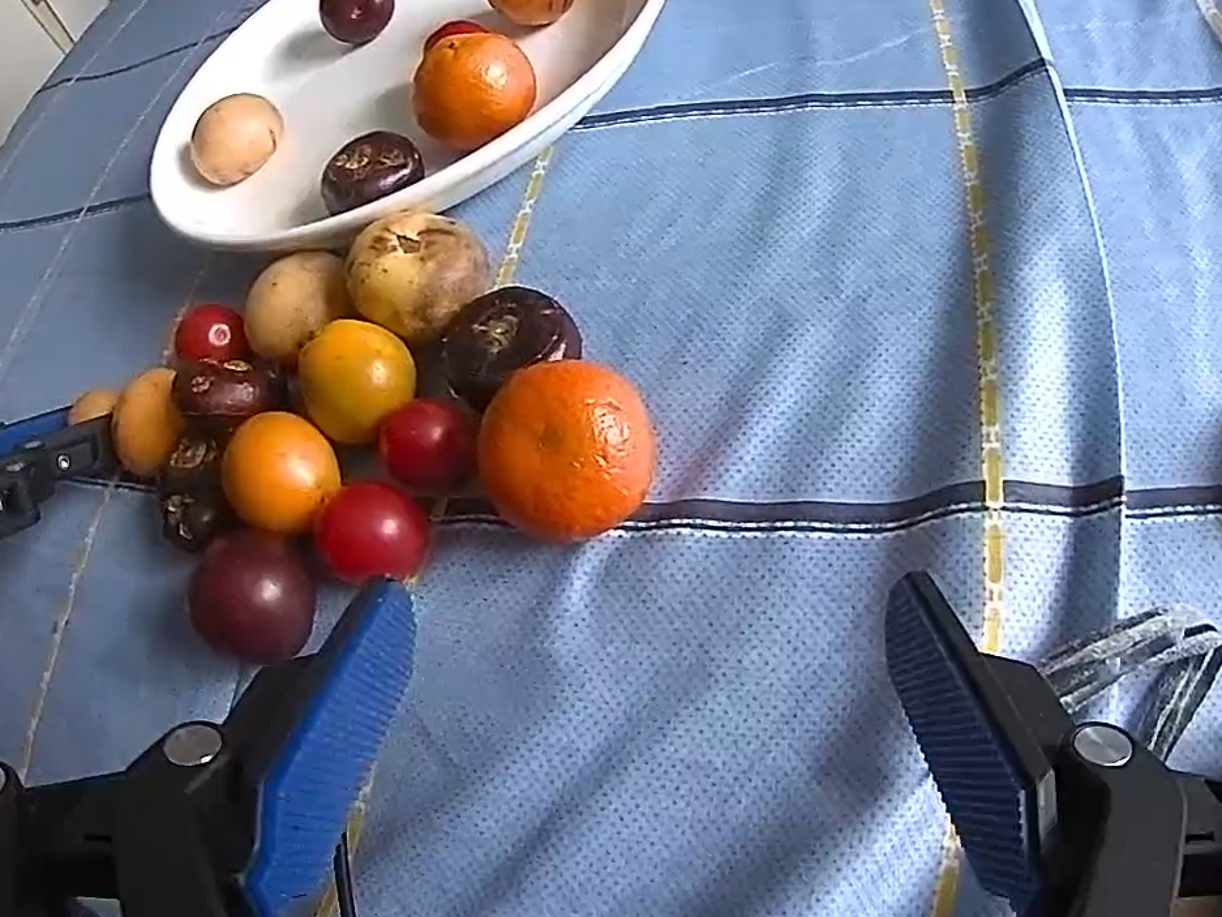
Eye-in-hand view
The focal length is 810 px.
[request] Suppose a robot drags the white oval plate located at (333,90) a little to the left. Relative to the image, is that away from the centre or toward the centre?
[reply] away from the centre
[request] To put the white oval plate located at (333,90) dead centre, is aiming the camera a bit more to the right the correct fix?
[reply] no
